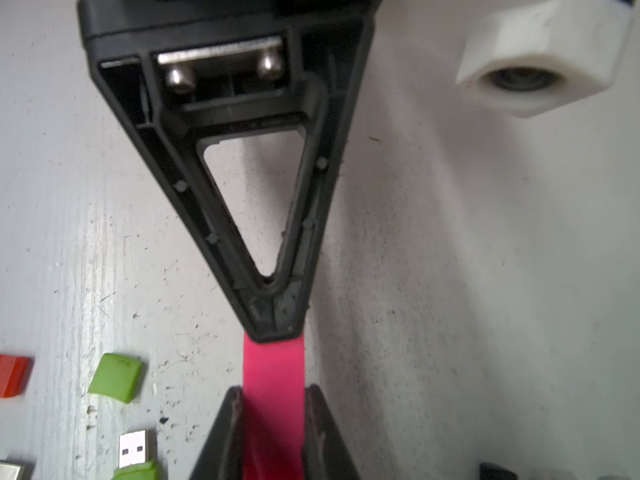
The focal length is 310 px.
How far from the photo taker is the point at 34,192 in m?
0.156

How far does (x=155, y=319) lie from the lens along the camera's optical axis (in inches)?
6.04

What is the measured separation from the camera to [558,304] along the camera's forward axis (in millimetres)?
212

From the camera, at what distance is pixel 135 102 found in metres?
0.065

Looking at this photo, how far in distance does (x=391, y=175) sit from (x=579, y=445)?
0.164m

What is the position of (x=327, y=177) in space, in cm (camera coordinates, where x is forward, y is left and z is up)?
(7.9, -0.1, 1.5)

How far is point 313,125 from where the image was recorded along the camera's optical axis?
7.6cm

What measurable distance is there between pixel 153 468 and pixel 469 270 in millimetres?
193

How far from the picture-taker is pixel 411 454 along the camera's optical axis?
0.545 ft

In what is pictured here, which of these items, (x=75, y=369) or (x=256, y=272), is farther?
(x=75, y=369)

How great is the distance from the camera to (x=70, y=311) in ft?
0.474

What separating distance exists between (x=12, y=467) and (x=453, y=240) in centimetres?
24.7

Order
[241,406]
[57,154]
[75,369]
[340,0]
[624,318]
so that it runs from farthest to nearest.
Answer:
[624,318] > [57,154] > [75,369] > [241,406] > [340,0]

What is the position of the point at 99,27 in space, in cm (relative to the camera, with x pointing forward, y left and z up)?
(5.7, 4.6, 4.1)

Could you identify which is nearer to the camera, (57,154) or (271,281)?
(271,281)

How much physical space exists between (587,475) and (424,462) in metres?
0.085

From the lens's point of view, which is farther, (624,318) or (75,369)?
(624,318)

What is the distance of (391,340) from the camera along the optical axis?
0.593 ft

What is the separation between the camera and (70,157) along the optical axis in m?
0.166

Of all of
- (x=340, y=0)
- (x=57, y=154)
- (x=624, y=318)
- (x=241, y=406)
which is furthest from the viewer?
(x=624, y=318)

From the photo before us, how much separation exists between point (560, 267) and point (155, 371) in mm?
245

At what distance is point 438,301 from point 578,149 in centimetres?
16.5

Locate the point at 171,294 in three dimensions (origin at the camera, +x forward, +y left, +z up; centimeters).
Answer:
(15.9, 8.0, -2.7)
